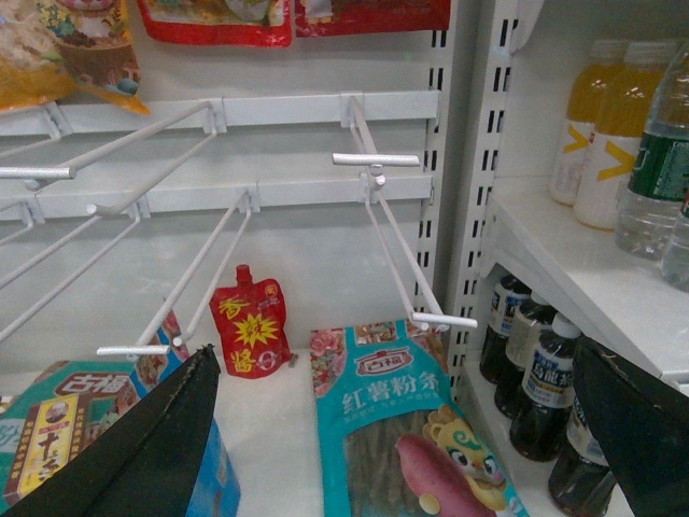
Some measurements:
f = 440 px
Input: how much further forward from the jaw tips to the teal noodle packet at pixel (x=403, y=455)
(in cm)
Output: 21.5 centimetres
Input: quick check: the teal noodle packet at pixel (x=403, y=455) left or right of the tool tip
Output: right
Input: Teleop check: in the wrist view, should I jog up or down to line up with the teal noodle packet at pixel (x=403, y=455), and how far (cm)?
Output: down by 32.7 centimetres
